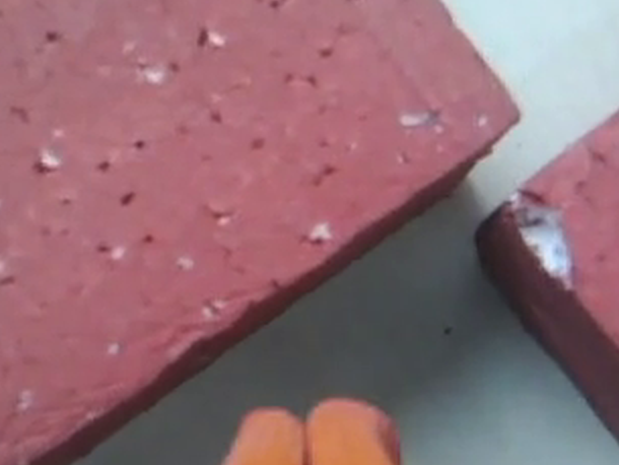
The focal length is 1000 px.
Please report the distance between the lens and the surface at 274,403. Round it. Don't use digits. sixteen centimetres
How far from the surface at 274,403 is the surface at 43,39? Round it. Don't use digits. seven centimetres
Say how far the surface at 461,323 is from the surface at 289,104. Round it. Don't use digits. six centimetres
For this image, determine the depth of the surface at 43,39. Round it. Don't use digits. twelve centimetres
